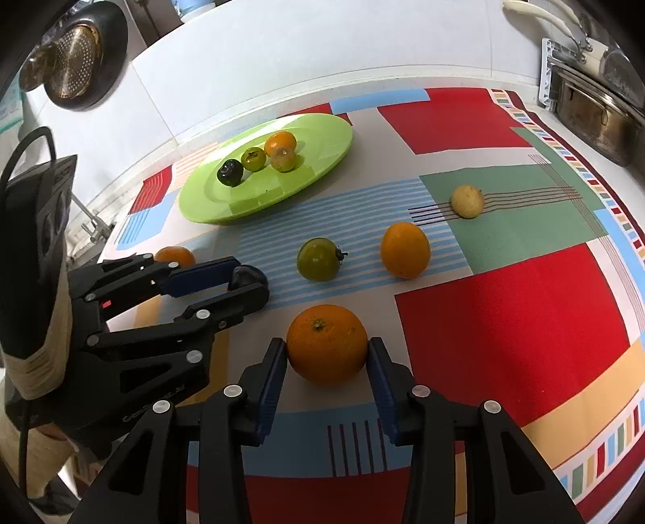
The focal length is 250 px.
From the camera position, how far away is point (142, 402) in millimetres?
65

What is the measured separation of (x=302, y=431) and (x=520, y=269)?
0.170 metres

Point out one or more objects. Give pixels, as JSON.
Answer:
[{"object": "colander", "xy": [75, 65]}]

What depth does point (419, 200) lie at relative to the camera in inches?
7.22

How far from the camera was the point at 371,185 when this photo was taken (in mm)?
206

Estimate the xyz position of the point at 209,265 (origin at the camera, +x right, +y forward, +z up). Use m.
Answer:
(-0.077, 0.150, 0.008)

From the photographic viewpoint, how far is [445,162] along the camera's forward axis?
0.204 m

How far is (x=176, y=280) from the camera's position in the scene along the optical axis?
0.134 meters

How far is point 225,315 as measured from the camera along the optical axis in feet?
0.406

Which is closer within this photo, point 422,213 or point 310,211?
point 422,213

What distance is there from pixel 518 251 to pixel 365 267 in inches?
4.51

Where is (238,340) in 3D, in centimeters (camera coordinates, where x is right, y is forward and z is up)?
(-5.8, 15.4, -4.2)

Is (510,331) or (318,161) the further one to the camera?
(318,161)

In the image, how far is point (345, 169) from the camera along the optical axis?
8.91 inches

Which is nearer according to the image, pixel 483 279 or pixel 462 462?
pixel 462 462

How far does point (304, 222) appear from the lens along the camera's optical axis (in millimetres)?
198

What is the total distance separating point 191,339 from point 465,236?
0.590 ft

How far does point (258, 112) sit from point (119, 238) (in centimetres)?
29.3
